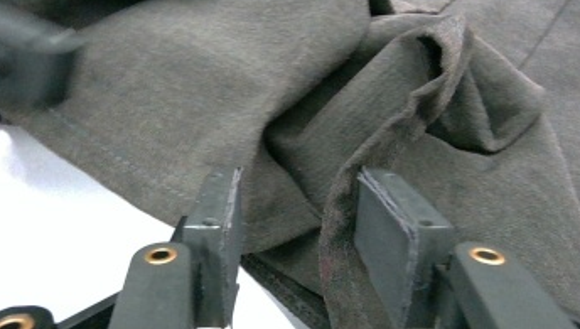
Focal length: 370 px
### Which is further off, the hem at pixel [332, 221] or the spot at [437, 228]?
The hem at pixel [332, 221].

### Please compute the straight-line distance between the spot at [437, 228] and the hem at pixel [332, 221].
3.4 cm.

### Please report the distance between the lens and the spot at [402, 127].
10.3 cm.

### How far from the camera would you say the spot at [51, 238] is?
14.8 cm.

